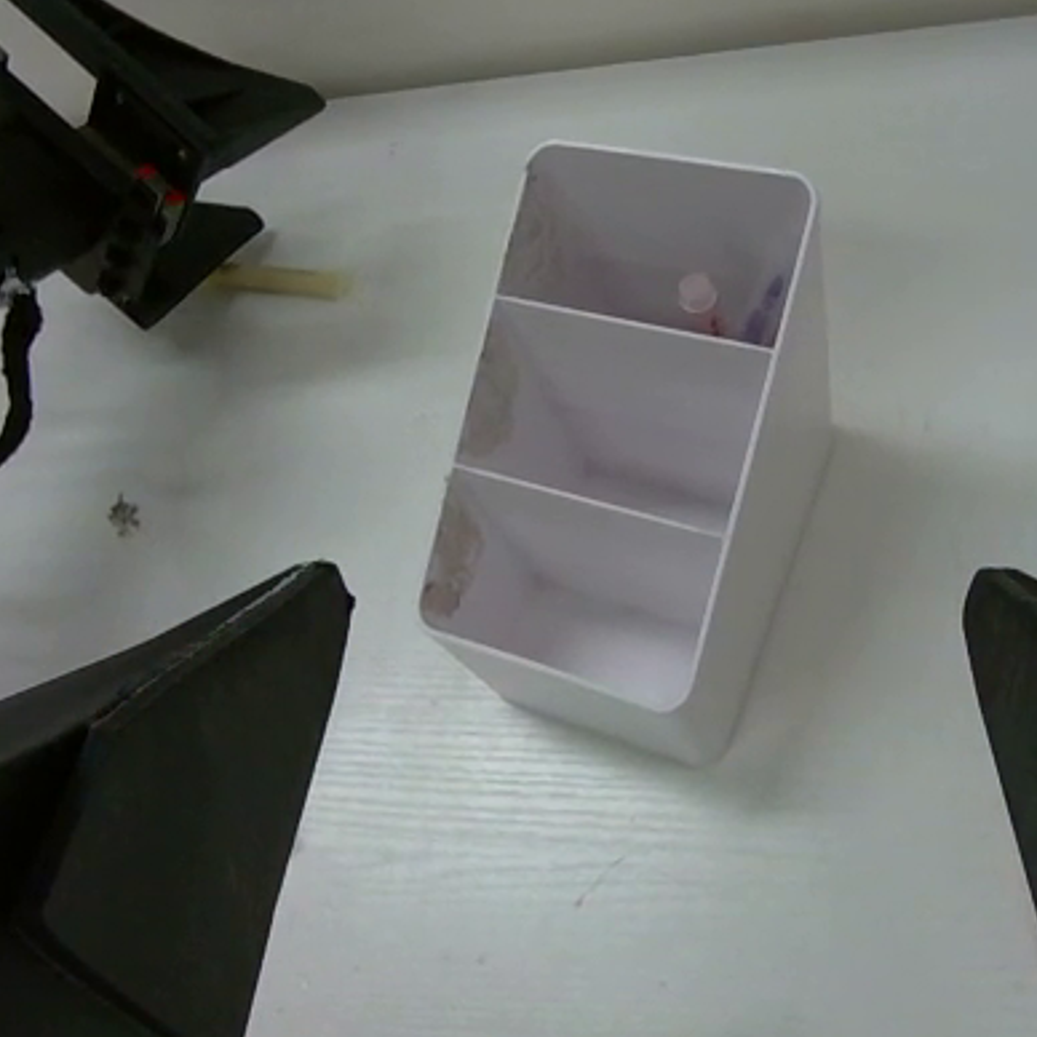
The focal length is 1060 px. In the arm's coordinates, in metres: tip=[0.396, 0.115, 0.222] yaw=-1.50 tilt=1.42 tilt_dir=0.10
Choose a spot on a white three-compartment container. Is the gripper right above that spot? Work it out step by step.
White three-compartment container: pixel (642, 447)
Where the gripper would land: (794, 873)
Error right in the picture ~ -0.041 m
Error up in the picture ~ 0.139 m
Picture right, in the arm's axes = (cos(yaw), sin(yaw)) = (cos(-1.50), sin(-1.50)) = (0.071, -0.997)
Picture up, in the arm's axes = (-sin(yaw), cos(yaw)) = (0.997, 0.071)
Move = error right * picture right + error up * picture up = -0.041 * (0.071, -0.997) + 0.139 * (0.997, 0.071) = (0.136, 0.051) m
Goal = tip + move = (0.396, 0.115) + (0.136, 0.051) = (0.532, 0.166) m
Length of the move = sqrt(0.136**2 + 0.051**2) = 0.145 m
Lined up (within 0.02 m)? 0.145 >= 0.02, so no
